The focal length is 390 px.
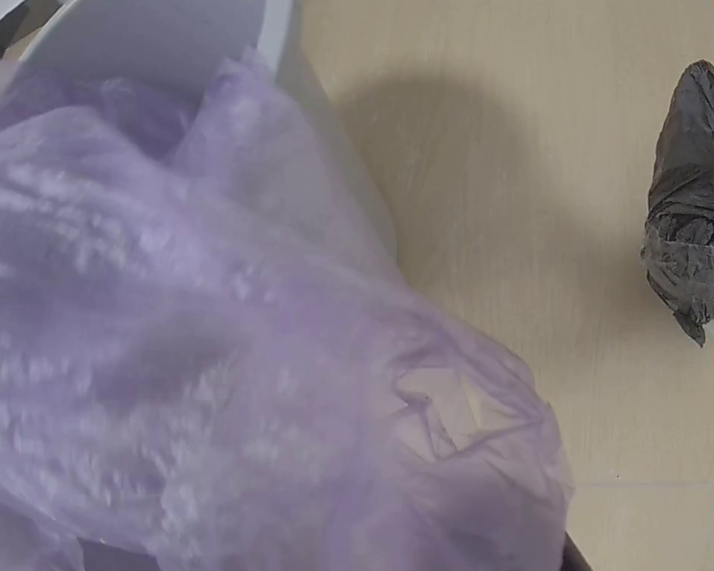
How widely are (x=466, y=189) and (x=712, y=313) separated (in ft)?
0.73

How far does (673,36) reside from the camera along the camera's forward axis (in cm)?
27.5

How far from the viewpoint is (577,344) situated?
10.61 inches

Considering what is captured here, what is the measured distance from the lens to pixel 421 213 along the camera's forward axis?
33.7 cm

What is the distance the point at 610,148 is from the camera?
28.4 centimetres

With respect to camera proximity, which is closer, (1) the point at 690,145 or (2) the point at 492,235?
(1) the point at 690,145

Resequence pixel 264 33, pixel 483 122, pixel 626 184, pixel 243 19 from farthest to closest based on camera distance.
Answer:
pixel 483 122 > pixel 626 184 > pixel 243 19 > pixel 264 33

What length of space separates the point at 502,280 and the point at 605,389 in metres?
0.12

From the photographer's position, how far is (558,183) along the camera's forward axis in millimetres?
297

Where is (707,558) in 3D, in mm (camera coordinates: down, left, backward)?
(244, -275, -192)

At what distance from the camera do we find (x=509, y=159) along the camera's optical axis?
1.039 feet

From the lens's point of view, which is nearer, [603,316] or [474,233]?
[603,316]

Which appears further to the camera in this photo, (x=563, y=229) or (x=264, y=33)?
(x=563, y=229)

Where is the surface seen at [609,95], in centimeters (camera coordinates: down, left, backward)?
(-18.8, -22.8, -29.2)

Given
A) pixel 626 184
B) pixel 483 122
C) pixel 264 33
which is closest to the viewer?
pixel 264 33

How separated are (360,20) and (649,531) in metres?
0.59

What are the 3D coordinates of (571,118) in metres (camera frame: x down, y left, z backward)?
(-0.159, -0.188, -0.302)

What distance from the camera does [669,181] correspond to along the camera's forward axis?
16.5cm

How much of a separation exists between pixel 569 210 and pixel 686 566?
33.6 centimetres

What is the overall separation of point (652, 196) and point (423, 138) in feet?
0.71

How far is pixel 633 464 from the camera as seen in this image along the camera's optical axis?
0.773 feet

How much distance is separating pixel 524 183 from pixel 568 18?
0.21m

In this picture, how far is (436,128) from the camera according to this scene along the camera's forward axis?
347 millimetres
